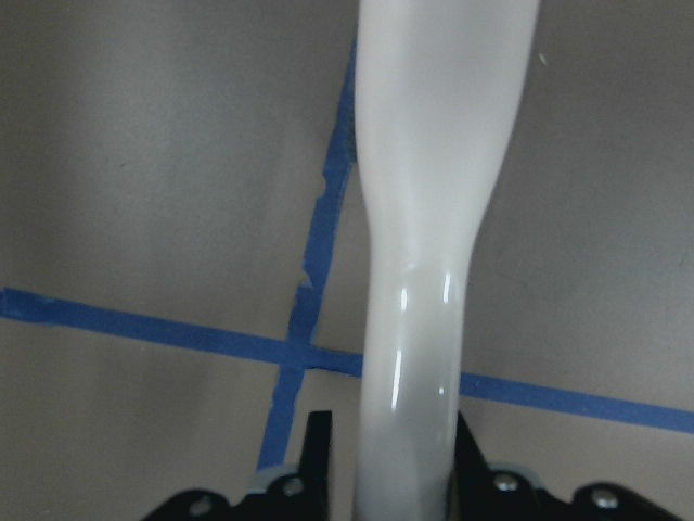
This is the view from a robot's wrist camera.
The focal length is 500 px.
1. Check the wrist cam and decide if the hand goes up or down to aim at the brush handle @ 441,64.
up
2. Estimate the camera's range to the brush handle @ 441,64. (in mm)
114
3. Tell me the sideways distance I'd have to cover to line up with the brush handle @ 441,64. (in mm) Use signs: + is right.
+9
